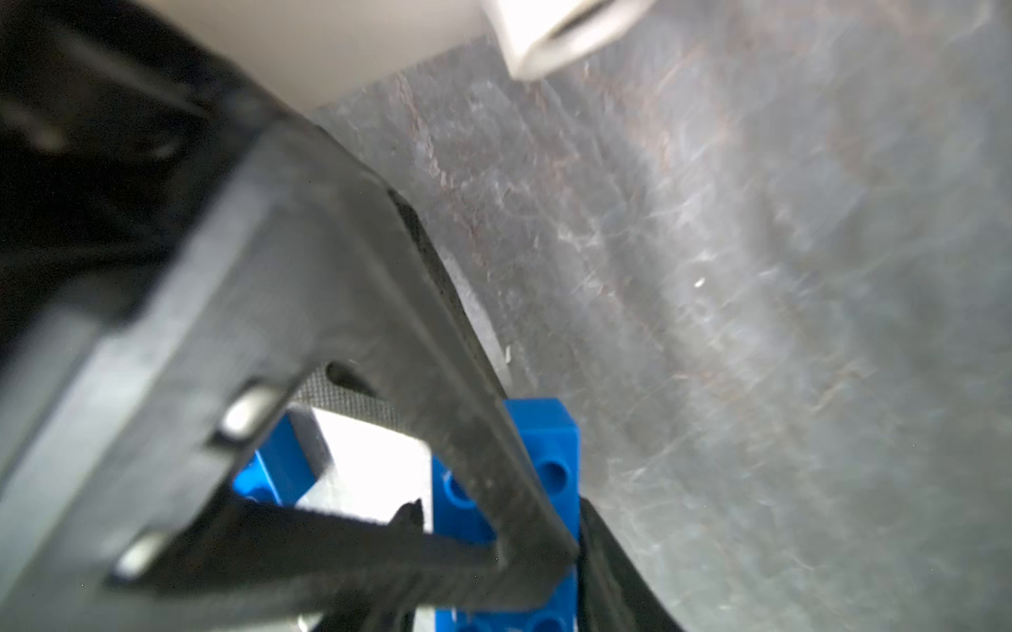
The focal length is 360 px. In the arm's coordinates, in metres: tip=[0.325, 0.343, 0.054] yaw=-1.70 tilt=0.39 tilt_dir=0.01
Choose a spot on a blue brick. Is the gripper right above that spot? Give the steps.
Blue brick: at (553, 437)
Where the gripper would land: (499, 518)
Gap right in the picture ≈ 0.013 m
Gap up in the picture ≈ 0.027 m
Picture right, in the arm's axes = (cos(yaw), sin(yaw)) = (cos(-1.70), sin(-1.70)) = (-0.129, -0.992)
Picture up, in the arm's axes = (-sin(yaw), cos(yaw)) = (0.992, -0.129)
Move = gap right * picture right + gap up * picture up = 0.013 * (-0.129, -0.992) + 0.027 * (0.992, -0.129) = (0.025, -0.016) m
Target = tip + move = (0.325, 0.343) + (0.025, -0.016) = (0.350, 0.327) m
Length of the move = sqrt(0.025^2 + (-0.016)^2) = 0.030 m
Lined up (within 0.02 m)? 0.030 >= 0.02, so no
